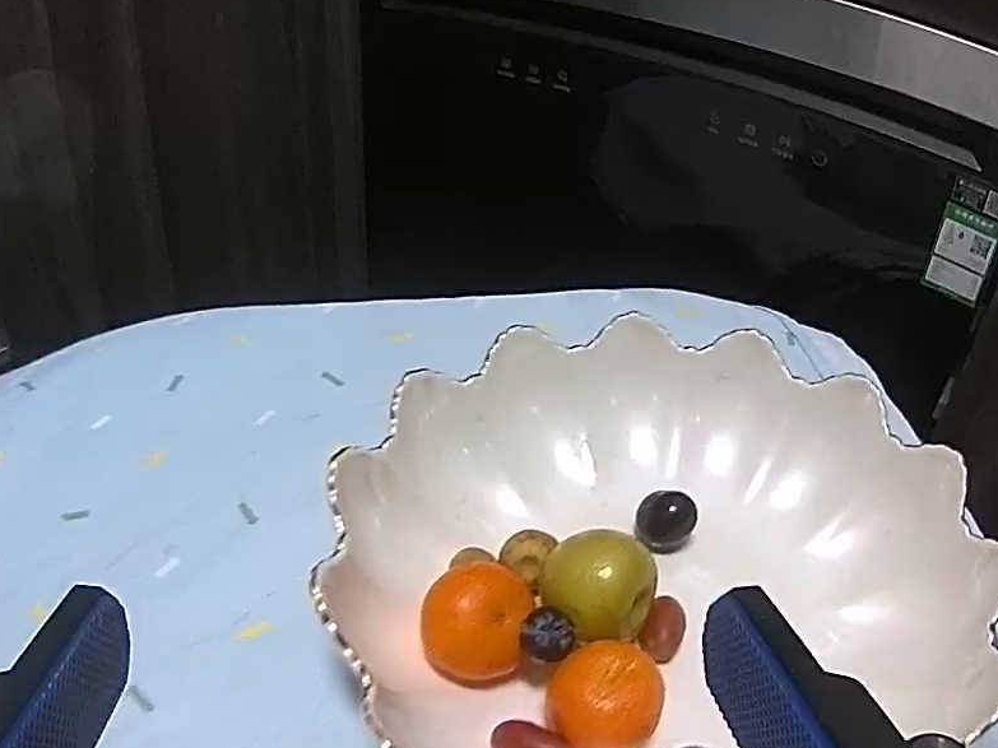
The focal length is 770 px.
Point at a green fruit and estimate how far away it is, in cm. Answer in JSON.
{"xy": [598, 580], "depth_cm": 28.0}
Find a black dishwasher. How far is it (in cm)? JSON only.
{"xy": [839, 177], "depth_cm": 46.2}
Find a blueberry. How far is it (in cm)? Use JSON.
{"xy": [668, 516], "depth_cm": 33.0}
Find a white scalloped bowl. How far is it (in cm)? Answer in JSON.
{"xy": [817, 505], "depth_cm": 33.2}
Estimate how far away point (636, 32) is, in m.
0.517
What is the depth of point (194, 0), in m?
0.592
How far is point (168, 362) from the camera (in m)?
0.466
